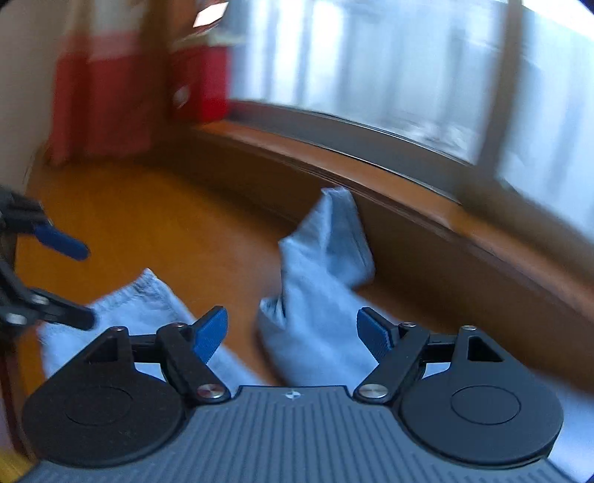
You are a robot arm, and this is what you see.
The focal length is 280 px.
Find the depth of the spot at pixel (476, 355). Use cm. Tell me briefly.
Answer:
That's 7.3 centimeters.
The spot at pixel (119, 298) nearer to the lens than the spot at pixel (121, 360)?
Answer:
No.
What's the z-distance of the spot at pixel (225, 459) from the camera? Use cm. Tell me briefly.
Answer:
Maybe 3.5 centimeters.
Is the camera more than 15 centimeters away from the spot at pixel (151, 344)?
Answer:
No.
